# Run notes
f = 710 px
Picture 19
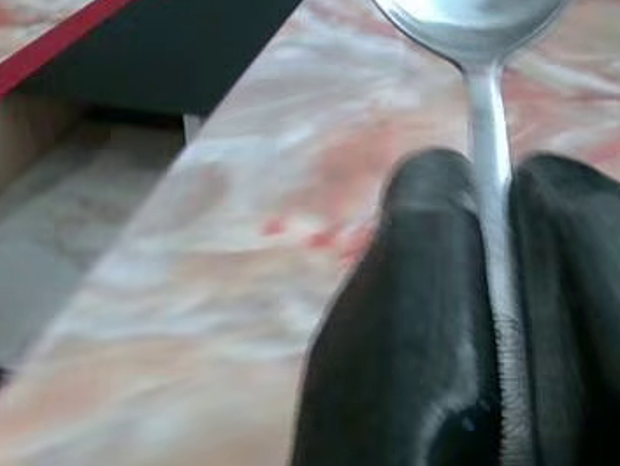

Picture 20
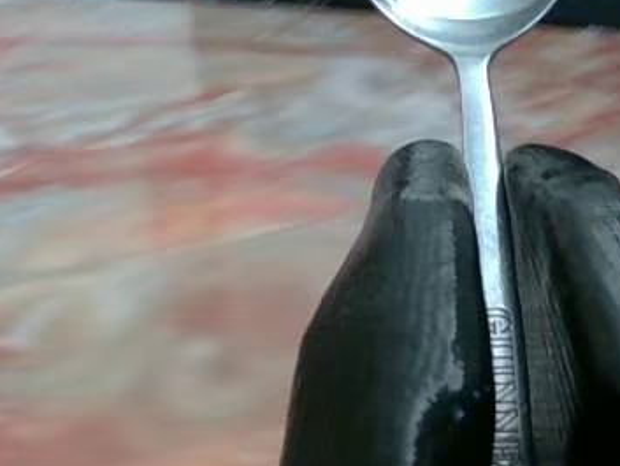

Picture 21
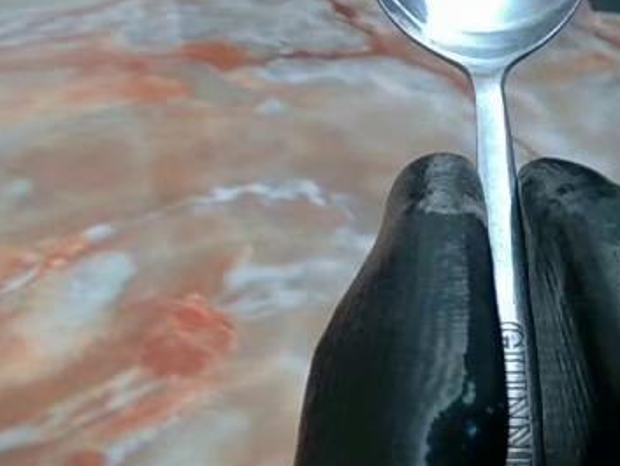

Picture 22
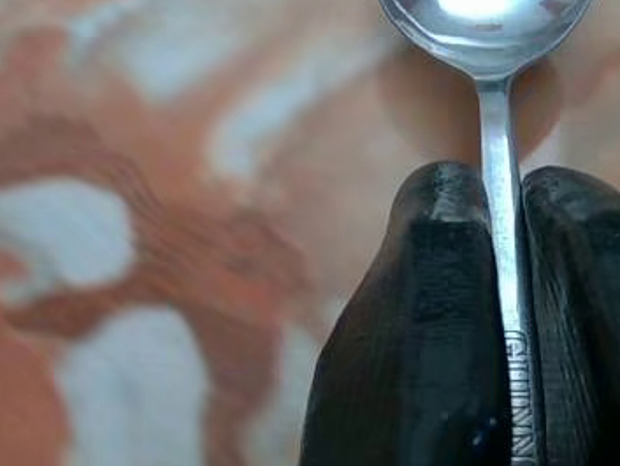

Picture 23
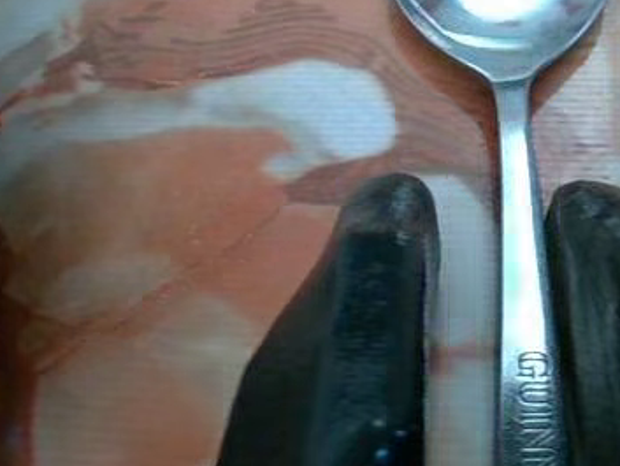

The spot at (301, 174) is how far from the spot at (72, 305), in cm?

~3.9 centimetres

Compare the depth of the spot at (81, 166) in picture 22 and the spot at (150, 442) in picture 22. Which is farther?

the spot at (81, 166) in picture 22

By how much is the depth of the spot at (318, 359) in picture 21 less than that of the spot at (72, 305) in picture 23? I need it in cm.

3.8 centimetres

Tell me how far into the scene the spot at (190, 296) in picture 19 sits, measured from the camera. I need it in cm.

~28.8 centimetres

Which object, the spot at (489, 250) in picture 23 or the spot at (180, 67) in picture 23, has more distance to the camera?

the spot at (180, 67) in picture 23

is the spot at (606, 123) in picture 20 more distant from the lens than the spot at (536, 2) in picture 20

yes

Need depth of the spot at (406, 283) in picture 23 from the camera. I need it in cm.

~7.0 centimetres

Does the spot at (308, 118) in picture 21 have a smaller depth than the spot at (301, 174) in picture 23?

no

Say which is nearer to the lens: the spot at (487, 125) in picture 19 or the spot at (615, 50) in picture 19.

the spot at (487, 125) in picture 19

